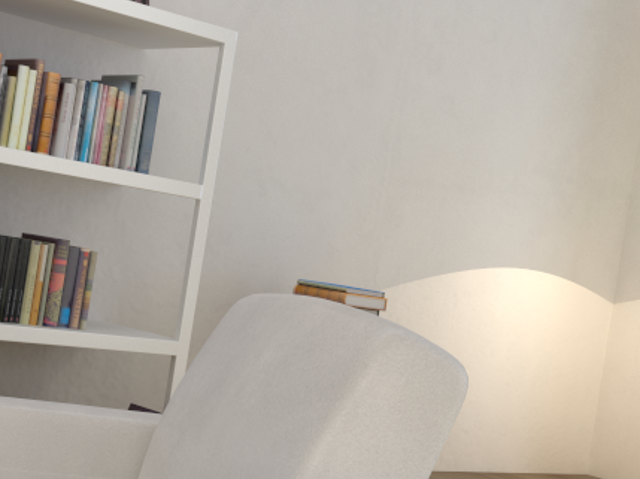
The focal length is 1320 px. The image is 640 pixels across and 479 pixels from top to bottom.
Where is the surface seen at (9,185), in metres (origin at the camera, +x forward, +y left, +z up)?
(3.93, 0.94, 0.16)

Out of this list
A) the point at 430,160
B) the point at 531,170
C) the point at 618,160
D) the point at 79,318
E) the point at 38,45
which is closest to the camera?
the point at 79,318

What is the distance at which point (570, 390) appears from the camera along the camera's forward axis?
19.8 ft

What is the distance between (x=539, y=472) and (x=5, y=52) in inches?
126

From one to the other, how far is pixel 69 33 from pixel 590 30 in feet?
8.79

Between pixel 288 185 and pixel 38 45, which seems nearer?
pixel 38 45

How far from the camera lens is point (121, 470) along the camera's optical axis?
2.44 metres

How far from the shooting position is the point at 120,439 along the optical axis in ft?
7.98

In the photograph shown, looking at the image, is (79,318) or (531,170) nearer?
(79,318)

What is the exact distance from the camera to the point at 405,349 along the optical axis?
1.95 metres

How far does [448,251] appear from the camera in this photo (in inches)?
211

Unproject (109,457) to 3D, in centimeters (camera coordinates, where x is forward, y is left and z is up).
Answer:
(242, 39, -40)

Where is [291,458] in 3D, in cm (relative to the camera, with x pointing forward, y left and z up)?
(192, 4, -32)

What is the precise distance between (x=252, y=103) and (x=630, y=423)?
253cm

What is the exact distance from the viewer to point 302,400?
1.99 m

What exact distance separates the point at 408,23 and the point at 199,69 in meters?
1.03

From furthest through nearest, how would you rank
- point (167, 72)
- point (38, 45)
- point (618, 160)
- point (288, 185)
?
point (618, 160), point (288, 185), point (167, 72), point (38, 45)

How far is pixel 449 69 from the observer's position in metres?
5.27

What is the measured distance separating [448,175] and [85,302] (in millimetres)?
2051

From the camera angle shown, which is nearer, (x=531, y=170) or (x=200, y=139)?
(x=200, y=139)

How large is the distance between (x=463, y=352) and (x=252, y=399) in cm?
346

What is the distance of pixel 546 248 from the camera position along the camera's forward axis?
5.82 metres

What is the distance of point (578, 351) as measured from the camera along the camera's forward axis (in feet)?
19.8
